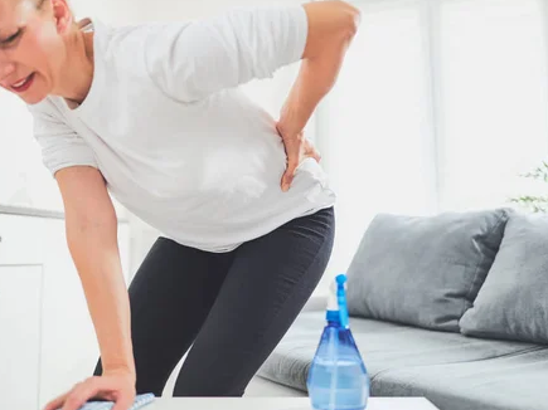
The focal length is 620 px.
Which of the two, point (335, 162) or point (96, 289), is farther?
point (335, 162)

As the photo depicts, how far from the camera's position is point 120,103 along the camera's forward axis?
3.11ft

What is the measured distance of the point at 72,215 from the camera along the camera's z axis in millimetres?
1036

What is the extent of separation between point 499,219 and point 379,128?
1.56 meters

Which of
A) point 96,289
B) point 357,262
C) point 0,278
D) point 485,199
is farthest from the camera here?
point 485,199

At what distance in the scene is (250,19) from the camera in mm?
877

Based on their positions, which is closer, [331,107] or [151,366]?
[151,366]

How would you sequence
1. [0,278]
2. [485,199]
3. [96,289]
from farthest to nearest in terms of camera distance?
[485,199] > [0,278] > [96,289]

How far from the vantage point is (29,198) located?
9.29ft

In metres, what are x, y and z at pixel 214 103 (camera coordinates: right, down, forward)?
(-0.10, -0.17, 1.01)

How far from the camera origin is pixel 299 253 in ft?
3.52

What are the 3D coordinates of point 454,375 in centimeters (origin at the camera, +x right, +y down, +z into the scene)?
(43, 41, 150)

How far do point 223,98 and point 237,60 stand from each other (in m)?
0.16

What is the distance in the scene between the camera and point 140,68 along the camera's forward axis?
919mm

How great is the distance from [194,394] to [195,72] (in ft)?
1.67

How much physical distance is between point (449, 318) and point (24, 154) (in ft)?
7.14

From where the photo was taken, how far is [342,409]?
84 centimetres

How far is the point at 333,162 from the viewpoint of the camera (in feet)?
12.5

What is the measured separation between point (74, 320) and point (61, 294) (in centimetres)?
16

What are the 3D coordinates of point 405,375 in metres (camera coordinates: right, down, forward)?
(0.32, 0.42, 1.54)

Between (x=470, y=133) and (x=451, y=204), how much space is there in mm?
420

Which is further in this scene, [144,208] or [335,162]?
[335,162]

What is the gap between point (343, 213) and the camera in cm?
375
